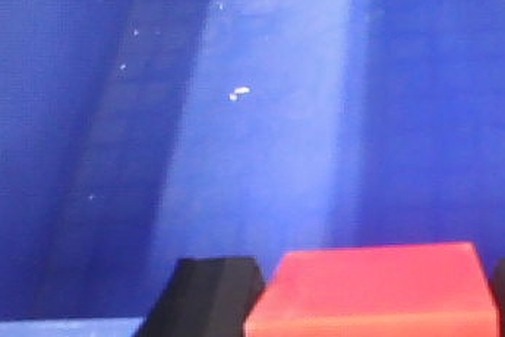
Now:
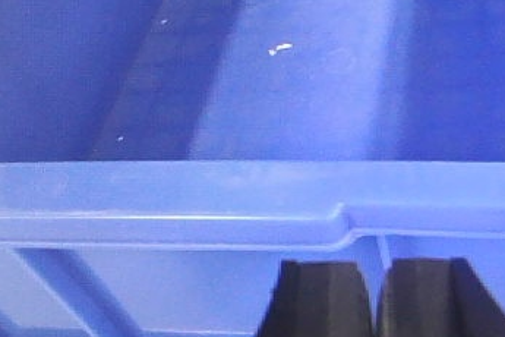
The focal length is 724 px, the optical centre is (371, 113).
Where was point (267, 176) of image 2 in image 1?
hidden
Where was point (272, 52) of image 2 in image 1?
[233, 96]
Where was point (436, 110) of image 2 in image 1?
[393, 156]
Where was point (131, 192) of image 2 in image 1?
out of view
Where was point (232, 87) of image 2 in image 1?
[195, 137]
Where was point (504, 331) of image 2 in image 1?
on the gripper
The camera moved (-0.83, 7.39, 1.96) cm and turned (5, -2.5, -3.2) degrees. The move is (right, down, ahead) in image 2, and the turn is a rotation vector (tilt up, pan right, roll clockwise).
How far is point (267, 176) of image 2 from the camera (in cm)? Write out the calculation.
In image 1: hidden, so can't triangulate
Estimated depth: about 22.1 cm
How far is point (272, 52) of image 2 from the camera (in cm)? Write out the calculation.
In image 1: (233, 96)
Lens distortion: small
Corrected for the turn = (233, 96) rotated by (-5, 2.5, 3.2) degrees = (265, 152)
Disparity in y = 152 - 52 = 100 px
Pixels from centre = 152 - 113 = 39 px
Depth = (focal length * move down - pixels from centre * move ahead) / disparity = (724 * 7.39 - 39 * 1.96) / 100 = (5350.36 - 76.44) / 100 = 5273.92 / 100 = 52.7 cm
